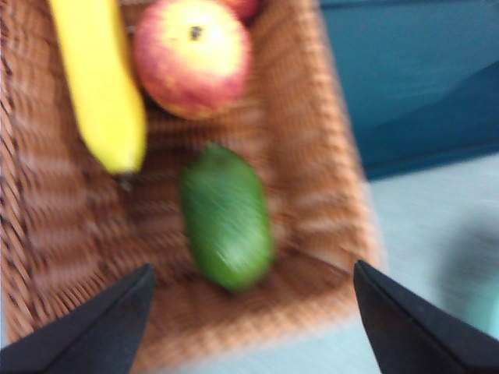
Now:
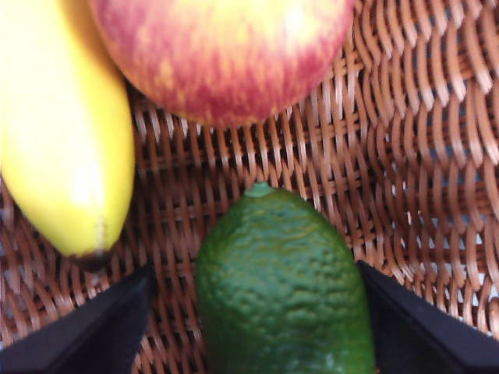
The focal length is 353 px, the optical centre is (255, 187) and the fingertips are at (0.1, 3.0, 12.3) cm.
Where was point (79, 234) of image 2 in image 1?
[121, 161]
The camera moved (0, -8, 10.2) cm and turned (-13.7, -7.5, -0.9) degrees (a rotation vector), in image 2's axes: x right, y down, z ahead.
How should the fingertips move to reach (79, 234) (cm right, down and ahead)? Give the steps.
In image 1: (121, 161)
Lens distortion: small
With the camera's turn undone = (121, 161) rotated by (13.7, 7.5, 0.9) degrees = (168, 74)
Shift in y = 74 − 234 = -160 px
Pixels from centre = 74 − 187 = -113 px
Depth = (focal length × move down − pixels from centre × move ahead) / shift = (353 × (-8) − (-113) × 10.2) / (-160) = (-2824 − (-1152.6)) / (-160) = -1671.4 / (-160) = 10.4 cm
Right of the camera = (x − centre x) × depth / focal length = (79 − 255) × 10.4 / 353 = -5.2 cm
Down from the camera = (y − centre y) × depth / focal length = (234 − 187) × 10.4 / 353 = 1.4 cm
From the fingertips = (right, down, depth) − fingertips = (-5.2, 1.4, 10.4) − (0.1, 3.0, 12.3) = (-5.3, -1.6, -1.9) cm
If I closed now, would that point be between the fingertips? no
